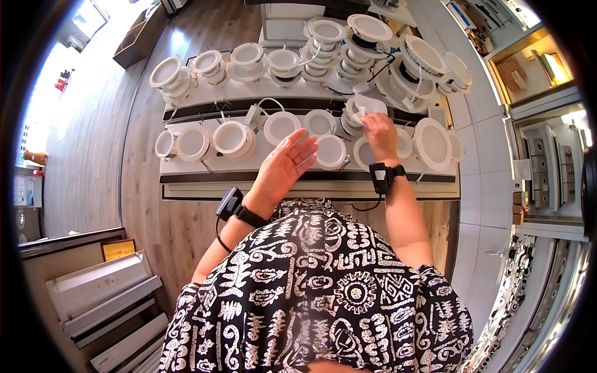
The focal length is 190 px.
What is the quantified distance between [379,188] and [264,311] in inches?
13.28

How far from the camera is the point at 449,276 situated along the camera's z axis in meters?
1.551

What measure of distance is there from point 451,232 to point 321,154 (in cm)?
184.1

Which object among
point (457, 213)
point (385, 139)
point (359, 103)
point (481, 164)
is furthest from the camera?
point (457, 213)

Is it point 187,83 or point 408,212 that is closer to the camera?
point 408,212

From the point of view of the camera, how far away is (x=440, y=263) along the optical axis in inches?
59.97

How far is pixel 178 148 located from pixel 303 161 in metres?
0.306

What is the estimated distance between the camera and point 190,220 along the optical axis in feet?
4.100

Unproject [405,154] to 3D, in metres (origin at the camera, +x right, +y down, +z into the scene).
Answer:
(0.286, -0.112, 0.481)

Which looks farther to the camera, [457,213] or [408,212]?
[457,213]

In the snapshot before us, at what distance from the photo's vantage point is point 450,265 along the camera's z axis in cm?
152.7

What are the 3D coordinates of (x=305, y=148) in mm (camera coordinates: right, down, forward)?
(1, -92, 374)

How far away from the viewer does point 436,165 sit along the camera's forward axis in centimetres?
48.5

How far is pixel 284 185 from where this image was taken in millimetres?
379

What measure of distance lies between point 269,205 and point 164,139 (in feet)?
1.289

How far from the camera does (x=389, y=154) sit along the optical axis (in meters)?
0.406

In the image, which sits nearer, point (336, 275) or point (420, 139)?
point (336, 275)

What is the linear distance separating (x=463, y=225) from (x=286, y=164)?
196.2cm

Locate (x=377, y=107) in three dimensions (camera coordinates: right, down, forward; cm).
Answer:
(19.3, -23.3, 44.9)

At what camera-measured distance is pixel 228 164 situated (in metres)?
0.456

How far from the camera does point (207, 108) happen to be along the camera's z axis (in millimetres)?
477

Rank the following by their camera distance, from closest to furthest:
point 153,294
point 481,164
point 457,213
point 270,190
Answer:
point 270,190 → point 153,294 → point 481,164 → point 457,213

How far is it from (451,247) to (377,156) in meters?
1.922
